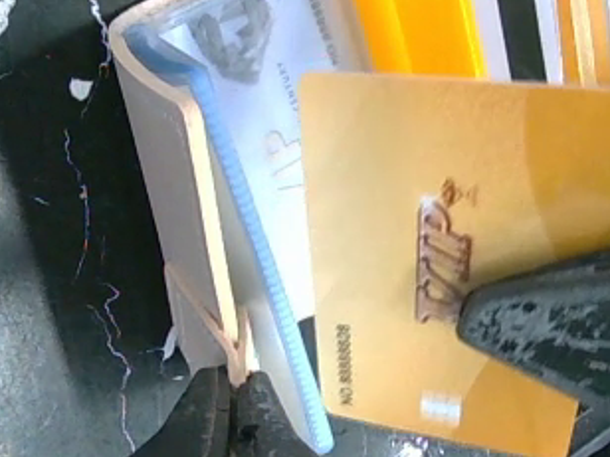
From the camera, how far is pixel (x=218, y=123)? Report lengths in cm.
14.2 centimeters.
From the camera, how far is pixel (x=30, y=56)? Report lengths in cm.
18.2 centimeters.
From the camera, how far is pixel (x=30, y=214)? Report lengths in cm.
18.7 centimeters.
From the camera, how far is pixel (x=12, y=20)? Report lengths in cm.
17.8 centimeters.
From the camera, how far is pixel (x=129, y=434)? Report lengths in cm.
21.5 centimeters.
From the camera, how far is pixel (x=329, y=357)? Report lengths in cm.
16.2 centimeters.
